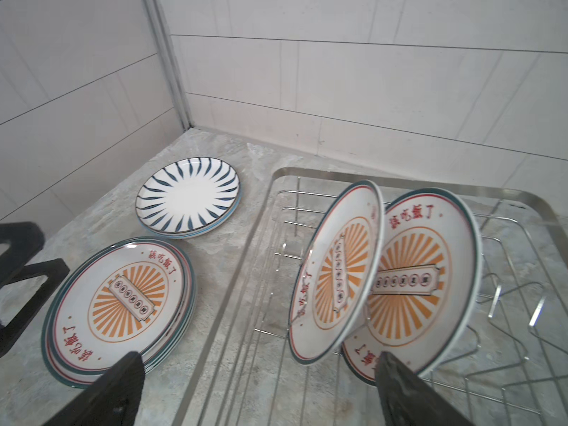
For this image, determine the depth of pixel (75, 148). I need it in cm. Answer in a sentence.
Relative to the camera, pixel (75, 148) sits at a depth of 46.7 centimeters.
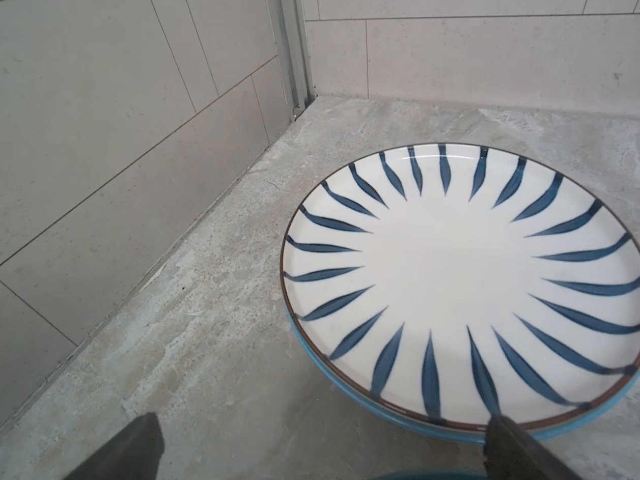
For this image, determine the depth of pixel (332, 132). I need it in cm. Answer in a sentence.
Relative to the camera, pixel (332, 132) sits at a depth of 37.4 centimeters.
